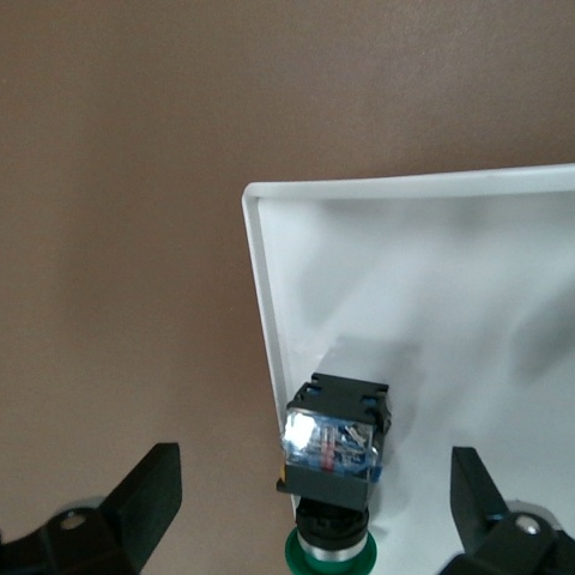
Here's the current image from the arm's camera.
Input: How much more forward travel do the fingers need to be level with the button at column 334, row 449? Use metres. Just the number.
Output: 0.007
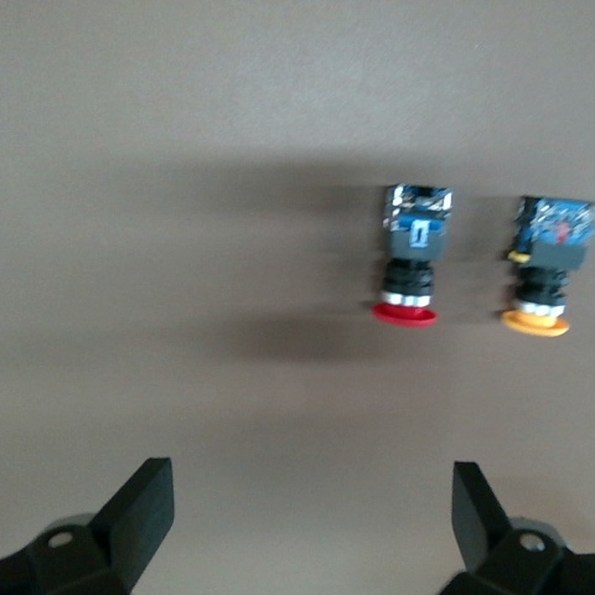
Input: How much more forward travel do the fingers need to be level with the orange-capped button at column 546, row 272? Use metres. Just the number.
Output: 0.122
